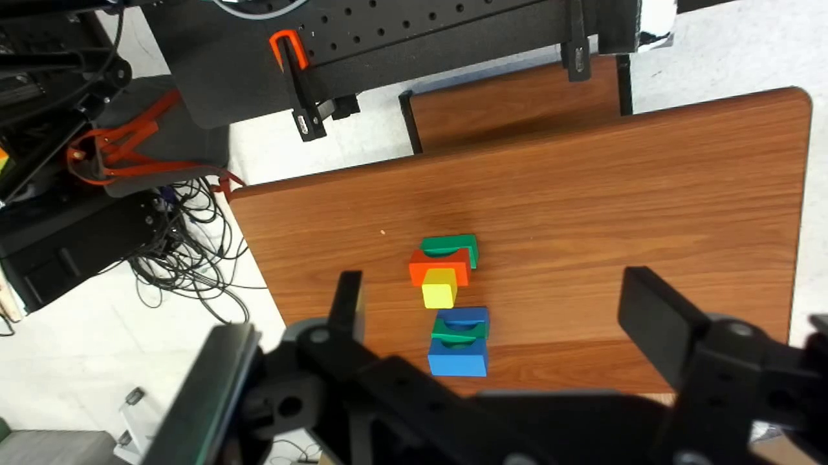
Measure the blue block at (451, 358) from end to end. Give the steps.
True span: about 6.4 cm
Edge pixels: (427, 358), (487, 358)
Span in the image = 487 - 427 = 60 px
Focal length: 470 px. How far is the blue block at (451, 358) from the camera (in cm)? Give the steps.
Depth = focal length * true span / span in the image = 470 * 6.4 / 60 = 50.1 cm
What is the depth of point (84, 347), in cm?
213.0
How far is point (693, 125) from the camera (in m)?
0.42
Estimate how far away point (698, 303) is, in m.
0.51
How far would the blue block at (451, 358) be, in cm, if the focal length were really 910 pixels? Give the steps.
Depth = focal length * true span / span in the image = 910 * 6.4 / 60 = 97.1 cm
